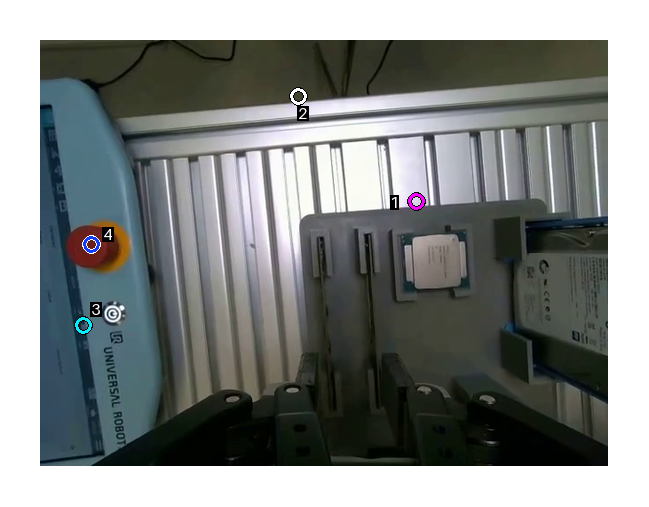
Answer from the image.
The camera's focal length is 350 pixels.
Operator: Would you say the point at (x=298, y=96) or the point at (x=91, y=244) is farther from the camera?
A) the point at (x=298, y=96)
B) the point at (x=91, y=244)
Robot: A
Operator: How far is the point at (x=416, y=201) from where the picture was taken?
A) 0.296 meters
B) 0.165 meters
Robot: A
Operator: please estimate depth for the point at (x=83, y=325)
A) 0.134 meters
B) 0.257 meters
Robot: B
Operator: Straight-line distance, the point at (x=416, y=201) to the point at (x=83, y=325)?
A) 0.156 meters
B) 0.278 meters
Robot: B
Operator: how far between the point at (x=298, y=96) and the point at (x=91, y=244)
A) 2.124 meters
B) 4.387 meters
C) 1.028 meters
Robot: C
